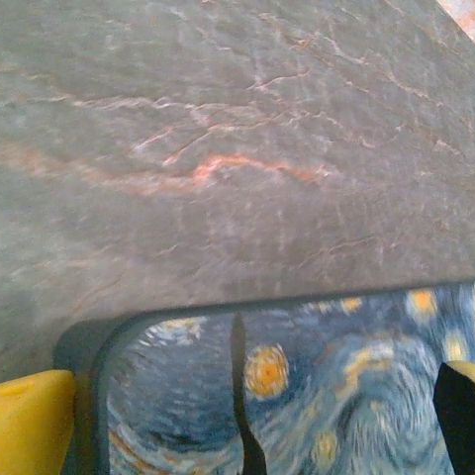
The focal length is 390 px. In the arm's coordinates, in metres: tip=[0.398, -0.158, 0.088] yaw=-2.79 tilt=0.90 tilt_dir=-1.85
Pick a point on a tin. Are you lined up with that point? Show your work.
Tin: pixel (335, 386)
Where the gripper would land if it went straight down: (254, 382)
Gap right in the image ≈ 0.026 m
Gap up in the image ≈ -0.003 m
Image right, in the arm's axes = (cos(yaw), sin(yaw)) = (cos(-2.79), sin(-2.79)) = (-0.939, -0.344)
Image up, in the arm's axes = (-sin(yaw), cos(yaw)) = (0.344, -0.939)
Move = gap right × image right + gap up × image up = 0.026 × (-0.939, -0.344) + (-0.003) × (0.344, -0.939) = (-0.025, -0.006) m
New position = tip + move = (0.398, -0.158) + (-0.025, -0.006) = (0.373, -0.164) m
Distance to move = √((-0.025)² + (-0.006)²) = 0.026 m
Lined up (within 0.02 m)? 0.026 ≥ 0.02, so no
